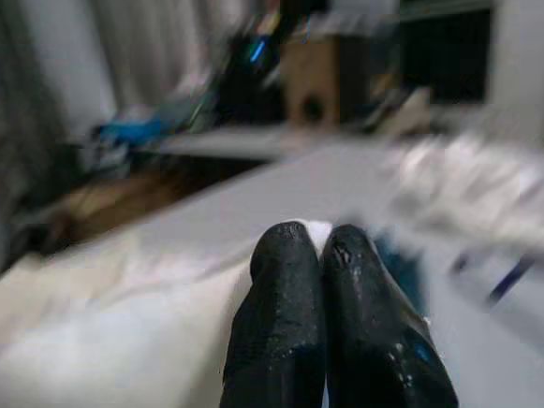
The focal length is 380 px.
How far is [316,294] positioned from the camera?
65 mm

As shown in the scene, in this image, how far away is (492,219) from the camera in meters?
0.537

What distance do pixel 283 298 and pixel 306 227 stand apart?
1.16 inches

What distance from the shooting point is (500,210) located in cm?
54.3

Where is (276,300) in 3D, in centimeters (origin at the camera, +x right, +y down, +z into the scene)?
(0.1, 1.6, 6.2)

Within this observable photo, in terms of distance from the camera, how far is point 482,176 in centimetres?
58.1

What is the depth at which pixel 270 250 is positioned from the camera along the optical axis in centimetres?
7.7

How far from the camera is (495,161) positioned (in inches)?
23.73

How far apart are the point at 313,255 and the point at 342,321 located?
1.8cm

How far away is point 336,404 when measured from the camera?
62mm

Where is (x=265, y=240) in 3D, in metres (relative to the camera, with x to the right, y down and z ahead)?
(-0.001, 0.008, 0.084)

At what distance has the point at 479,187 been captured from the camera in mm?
578

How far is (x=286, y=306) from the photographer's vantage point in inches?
2.38

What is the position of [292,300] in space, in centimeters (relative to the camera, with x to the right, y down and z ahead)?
(0.3, 1.6, 6.1)

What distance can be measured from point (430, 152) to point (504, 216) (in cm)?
17.9
